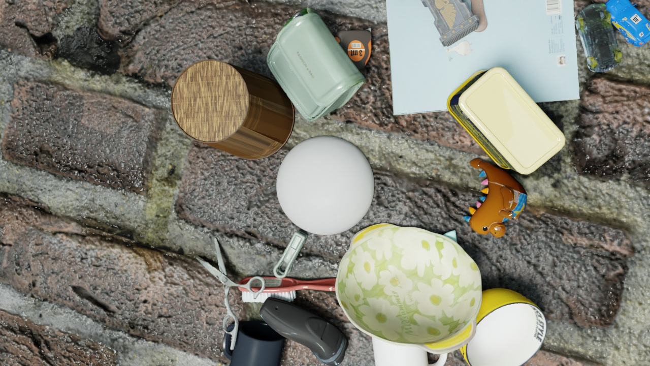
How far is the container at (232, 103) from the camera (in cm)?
63.7
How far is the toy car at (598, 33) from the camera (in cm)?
62.2
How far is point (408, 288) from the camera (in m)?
0.596
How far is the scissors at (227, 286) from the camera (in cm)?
69.7
